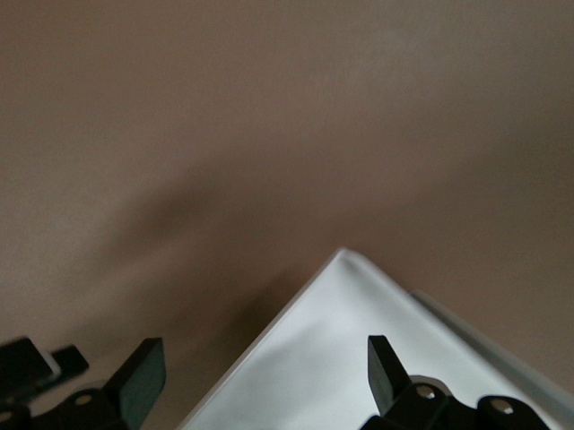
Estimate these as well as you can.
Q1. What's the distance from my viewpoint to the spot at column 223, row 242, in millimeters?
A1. 363 mm

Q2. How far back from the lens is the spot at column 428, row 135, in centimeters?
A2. 36.1 cm

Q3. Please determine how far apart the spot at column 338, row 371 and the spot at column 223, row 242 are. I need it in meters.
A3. 0.175 m

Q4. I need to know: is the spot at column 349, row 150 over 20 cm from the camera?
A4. Yes

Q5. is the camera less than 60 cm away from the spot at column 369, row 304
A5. Yes

